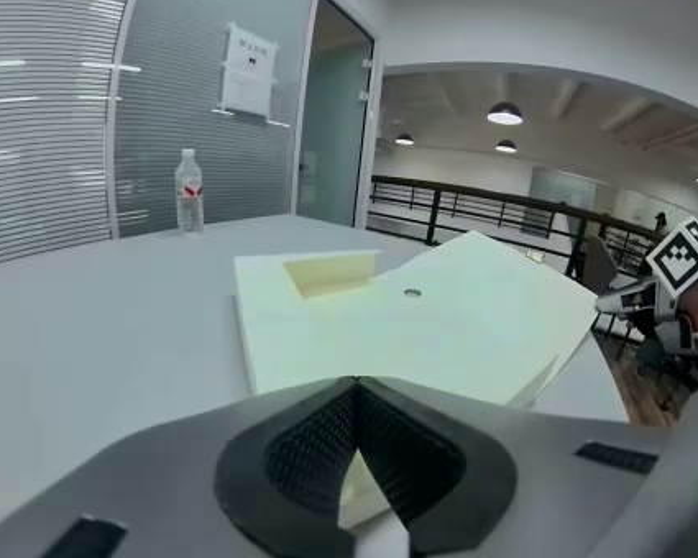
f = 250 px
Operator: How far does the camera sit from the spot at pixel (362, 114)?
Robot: 207.7cm
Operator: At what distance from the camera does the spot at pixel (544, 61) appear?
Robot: 119.9cm
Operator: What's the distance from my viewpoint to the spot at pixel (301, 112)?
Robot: 142.2cm
